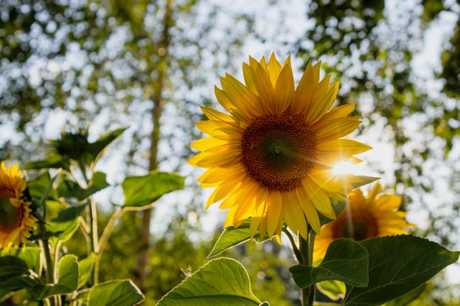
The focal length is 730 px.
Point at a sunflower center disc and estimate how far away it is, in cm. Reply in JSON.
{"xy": [278, 150], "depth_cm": 92.1}
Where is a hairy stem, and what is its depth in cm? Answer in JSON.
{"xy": [294, 245], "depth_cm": 80.1}
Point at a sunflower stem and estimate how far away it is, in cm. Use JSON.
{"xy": [91, 225], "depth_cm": 102.5}
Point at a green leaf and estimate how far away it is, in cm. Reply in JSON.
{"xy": [336, 266], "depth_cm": 73.4}
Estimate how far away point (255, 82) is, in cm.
82.8
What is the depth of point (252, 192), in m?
0.88
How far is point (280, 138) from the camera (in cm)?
92.1
